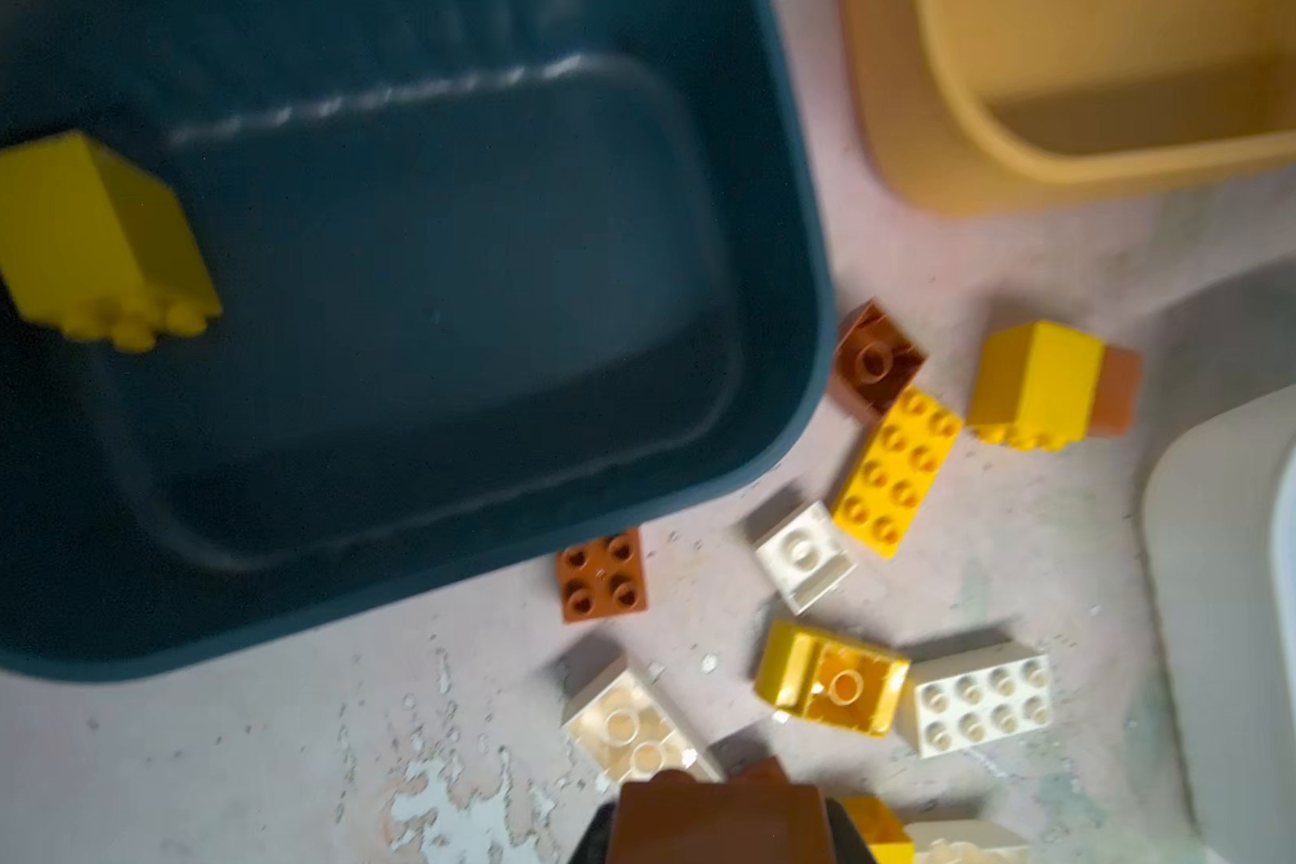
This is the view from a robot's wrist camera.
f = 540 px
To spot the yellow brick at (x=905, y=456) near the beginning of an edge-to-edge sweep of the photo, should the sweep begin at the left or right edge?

Right.

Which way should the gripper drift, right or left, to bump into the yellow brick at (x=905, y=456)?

Right.

